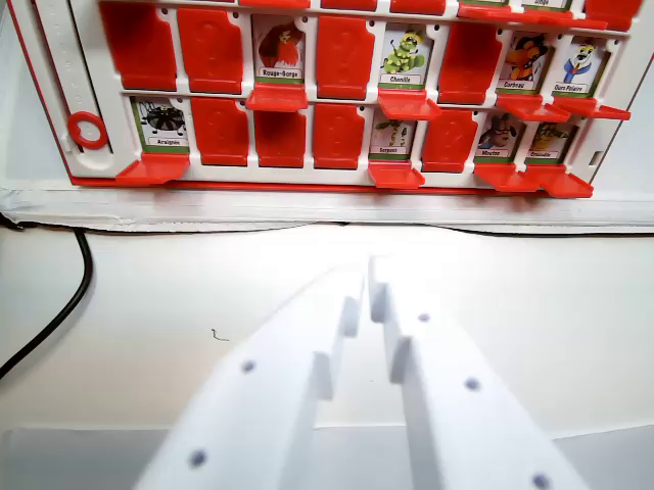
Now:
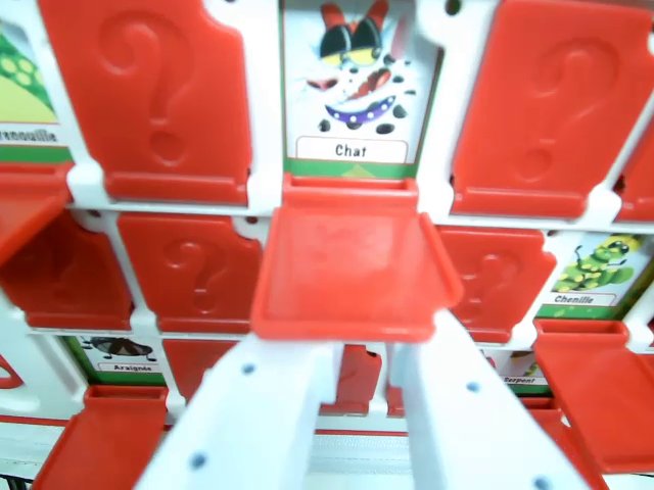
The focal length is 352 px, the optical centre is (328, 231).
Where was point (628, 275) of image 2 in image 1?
[422, 61]
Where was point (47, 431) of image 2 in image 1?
[111, 193]
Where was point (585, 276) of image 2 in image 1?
[400, 61]
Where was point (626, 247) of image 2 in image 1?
[415, 41]
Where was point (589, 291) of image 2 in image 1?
[406, 73]
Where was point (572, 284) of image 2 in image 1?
[396, 67]
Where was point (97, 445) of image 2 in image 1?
[152, 168]
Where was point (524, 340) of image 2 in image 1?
[374, 96]
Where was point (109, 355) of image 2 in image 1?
[156, 130]
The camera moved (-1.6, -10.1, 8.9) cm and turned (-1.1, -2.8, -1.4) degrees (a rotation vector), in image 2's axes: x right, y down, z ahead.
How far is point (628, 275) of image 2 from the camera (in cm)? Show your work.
Match in image 1: (422, 61)
Lens distortion: small
Without the rotation = (422, 61) rotated by (1.1, 2.8, 1.4) degrees = (446, 53)
Parallax in y = 53 - 275 = -222 px
Pixels from centre = 53 - 231 = -178 px
Depth = (focal length · move down - pixels from centre · move ahead) / parallax = (352 · (-10.1) - (-178) · 8.9) / (-222) = (-3555.2 - (-1584.2)) / (-222) = -1971 / (-222) = 8.9 cm
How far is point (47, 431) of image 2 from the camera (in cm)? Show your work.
Match in image 1: (111, 193)
Lens distortion: small
Without the rotation = (111, 193) rotated by (1.1, 2.8, 1.4) degrees = (135, 182)
Parallax in y = 182 - 431 = -249 px
Pixels from centre = 182 - 231 = -49 px
Depth = (focal length · move down - pixels from centre · move ahead) / parallax = (352 · (-10.1) - (-49) · 8.9) / (-249) = (-3555.2 - (-436.1)) / (-249) = -3119.1 / (-249) = 12.5 cm
